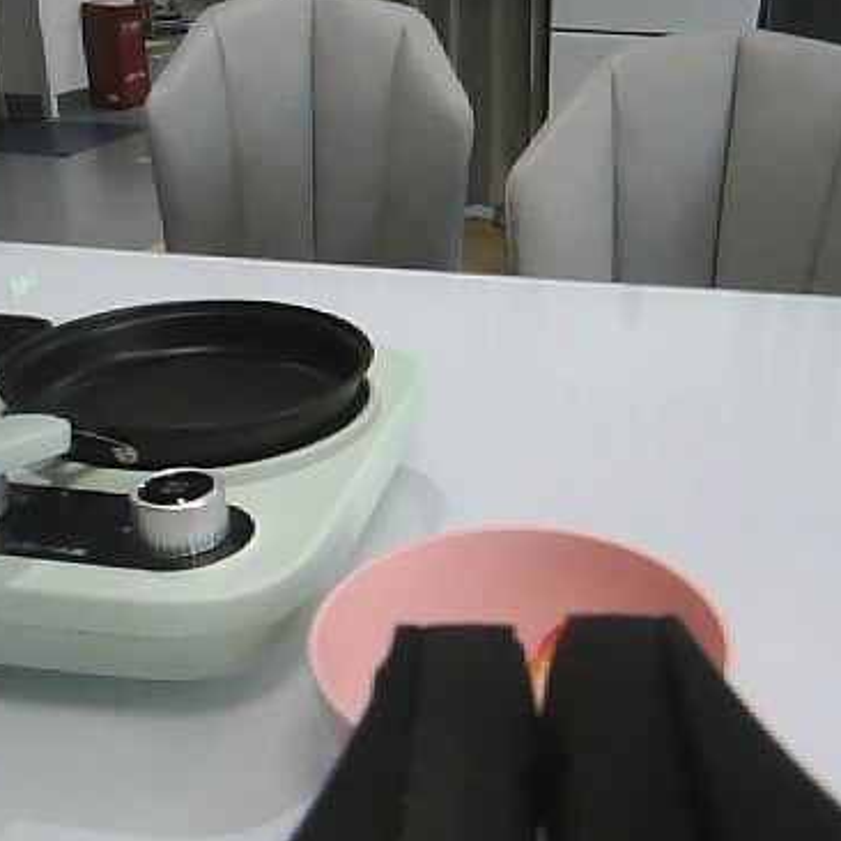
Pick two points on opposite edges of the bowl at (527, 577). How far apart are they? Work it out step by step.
Physical size ≈ 13.4 cm
Edge pixels: (309, 643), (696, 584)
Size in pixels = √((696 − 309)² + (643 − 584)²) = 391 px
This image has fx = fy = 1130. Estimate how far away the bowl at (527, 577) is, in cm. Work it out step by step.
Distance = focal length × physical size / size in pixels = 1130 × 13.4 / 391 = 38.7 cm
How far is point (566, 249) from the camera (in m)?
1.307
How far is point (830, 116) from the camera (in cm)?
127.1
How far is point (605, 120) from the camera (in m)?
1.319
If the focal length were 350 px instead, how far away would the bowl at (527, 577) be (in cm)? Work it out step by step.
Distance = focal length × physical size / size in pixels = 350 × 13.4 / 391 = 12.0 cm
